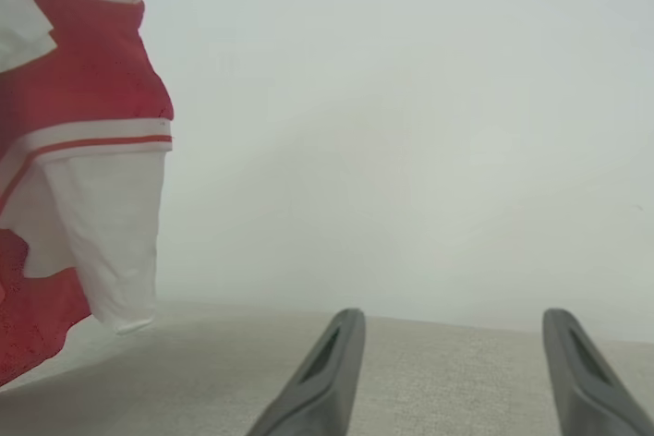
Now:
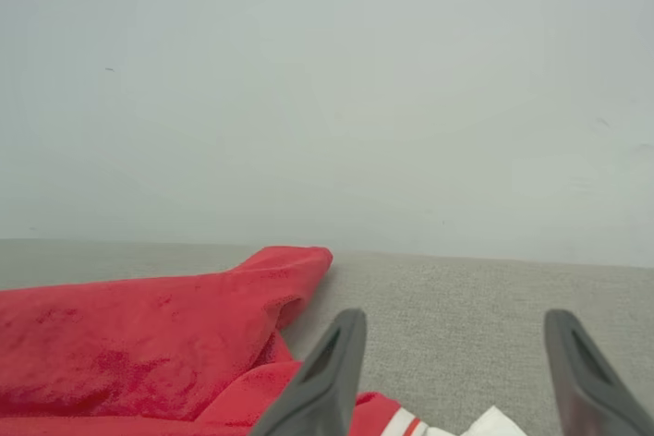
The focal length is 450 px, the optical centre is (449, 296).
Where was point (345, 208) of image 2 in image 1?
[382, 273]
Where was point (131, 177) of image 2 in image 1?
[177, 234]
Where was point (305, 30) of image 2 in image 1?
[361, 112]
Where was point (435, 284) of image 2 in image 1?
[483, 355]
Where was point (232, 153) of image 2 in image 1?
[278, 217]
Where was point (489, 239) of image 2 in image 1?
[520, 309]
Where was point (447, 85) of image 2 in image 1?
[490, 166]
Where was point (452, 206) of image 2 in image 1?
[486, 276]
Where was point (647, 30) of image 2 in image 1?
out of view
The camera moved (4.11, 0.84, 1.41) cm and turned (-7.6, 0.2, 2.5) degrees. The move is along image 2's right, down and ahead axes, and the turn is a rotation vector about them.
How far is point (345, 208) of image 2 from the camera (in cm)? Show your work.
Same point in image 1: (382, 273)
Lens distortion: small
Corrected for the turn = (382, 273) rotated by (7.6, -0.2, -2.5) degrees = (377, 215)
Disparity in x = 377 - 345 = 32 px
Pixels from centre = 377 - 449 = -72 px
Depth = (focal length × move right - pixels from centre × move ahead) / disparity = (450 × 4.11 - (-72) × 1.41) / 32 = (1849.5 - (-101.52)) / 32 = 1951.02 / 32 = 61.0 cm
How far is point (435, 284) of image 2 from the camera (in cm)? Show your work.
Same point in image 1: (483, 355)
Lens distortion: small
Corrected for the turn = (483, 355) rotated by (7.6, -0.2, -2.5) degrees = (482, 293)
Disparity in x = 482 - 435 = 47 px
Pixels from centre = 482 - 449 = 33 px
Depth = (focal length × move right - pixels from centre × move ahead) / disparity = (450 × 4.11 - 33 × 1.41) / 47 = (1849.5 - 46.53) / 47 = 1802.97 / 47 = 38.4 cm
